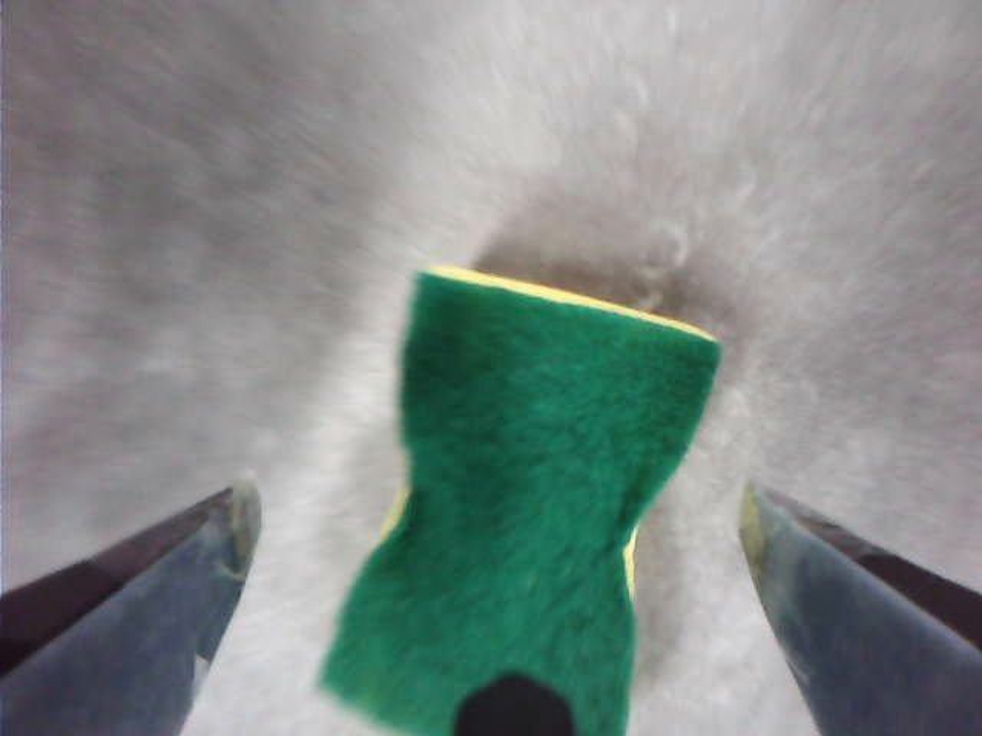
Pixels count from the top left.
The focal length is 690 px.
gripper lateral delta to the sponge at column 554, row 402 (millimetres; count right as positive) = 11
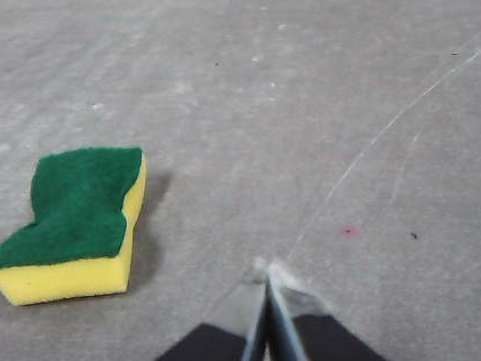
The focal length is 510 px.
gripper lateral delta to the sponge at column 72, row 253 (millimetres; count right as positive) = -97
